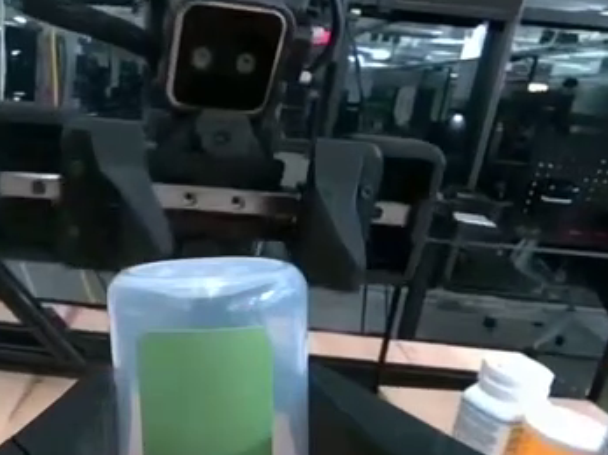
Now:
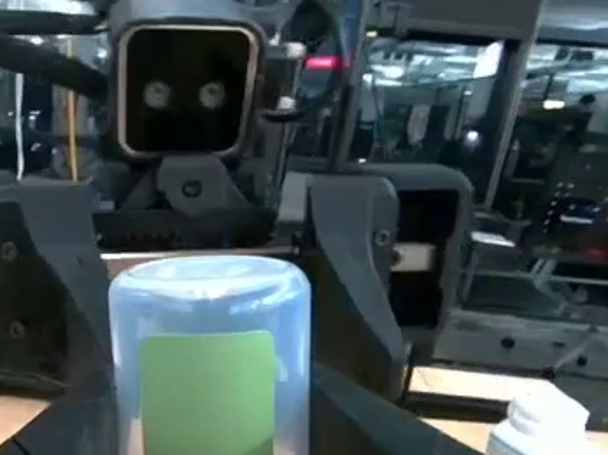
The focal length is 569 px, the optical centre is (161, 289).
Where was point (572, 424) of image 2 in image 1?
[539, 387]
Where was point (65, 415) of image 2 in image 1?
on the gripper
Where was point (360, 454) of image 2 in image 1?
on the gripper
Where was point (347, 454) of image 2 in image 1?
on the gripper
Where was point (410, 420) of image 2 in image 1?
on the gripper
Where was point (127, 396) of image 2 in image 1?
moved
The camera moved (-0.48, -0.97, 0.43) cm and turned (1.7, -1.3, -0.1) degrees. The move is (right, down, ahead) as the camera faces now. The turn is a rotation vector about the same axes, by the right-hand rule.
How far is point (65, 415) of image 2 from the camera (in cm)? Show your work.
Same point in image 1: it moves with the camera, so can't triangulate
Depth: about 8.1 cm
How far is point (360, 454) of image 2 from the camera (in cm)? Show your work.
Same point in image 1: it moves with the camera, so can't triangulate
Depth: about 7.6 cm
